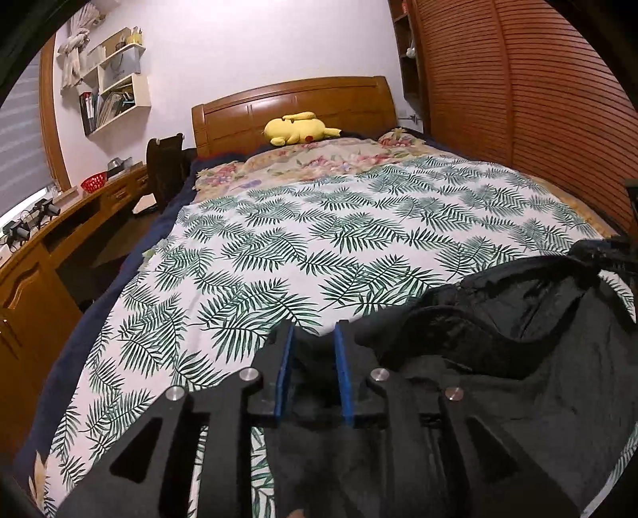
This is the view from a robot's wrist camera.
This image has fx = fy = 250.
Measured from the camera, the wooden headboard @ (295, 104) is 142.6 centimetres away.
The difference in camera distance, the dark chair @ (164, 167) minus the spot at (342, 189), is 21.7 centimetres.
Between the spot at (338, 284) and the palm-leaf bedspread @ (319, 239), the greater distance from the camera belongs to the palm-leaf bedspread @ (319, 239).
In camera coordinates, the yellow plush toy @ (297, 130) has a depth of 133.4 centimetres.
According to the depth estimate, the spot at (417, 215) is 52.5 centimetres from the camera.
